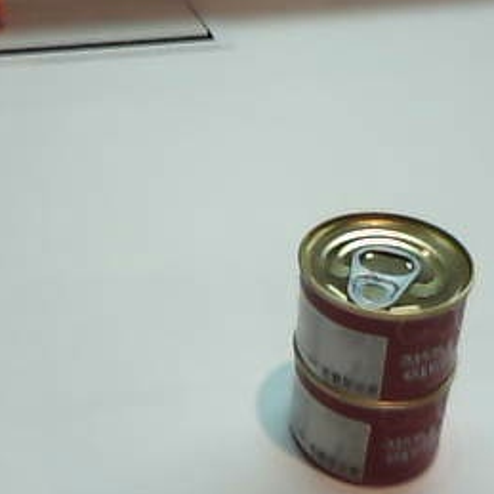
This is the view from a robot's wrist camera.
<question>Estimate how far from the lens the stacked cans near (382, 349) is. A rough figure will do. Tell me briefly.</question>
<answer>Looks like 25 centimeters.</answer>
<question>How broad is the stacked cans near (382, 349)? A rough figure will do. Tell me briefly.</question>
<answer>5 centimeters or so.</answer>
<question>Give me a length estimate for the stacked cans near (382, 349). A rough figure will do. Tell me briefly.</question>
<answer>Roughly 9 centimeters.</answer>
